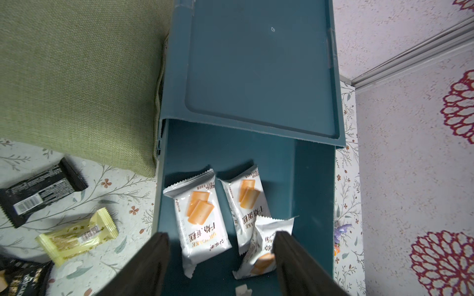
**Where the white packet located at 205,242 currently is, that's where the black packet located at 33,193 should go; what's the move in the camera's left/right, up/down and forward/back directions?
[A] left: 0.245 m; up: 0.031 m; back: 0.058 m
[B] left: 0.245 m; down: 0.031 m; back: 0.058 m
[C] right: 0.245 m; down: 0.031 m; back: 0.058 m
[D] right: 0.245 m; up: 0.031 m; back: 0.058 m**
[C]

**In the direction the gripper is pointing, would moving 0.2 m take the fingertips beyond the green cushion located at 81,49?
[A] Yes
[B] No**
[A]

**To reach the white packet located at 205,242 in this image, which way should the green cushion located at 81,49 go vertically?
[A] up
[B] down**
[B]

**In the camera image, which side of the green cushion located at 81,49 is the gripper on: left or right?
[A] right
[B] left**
[A]

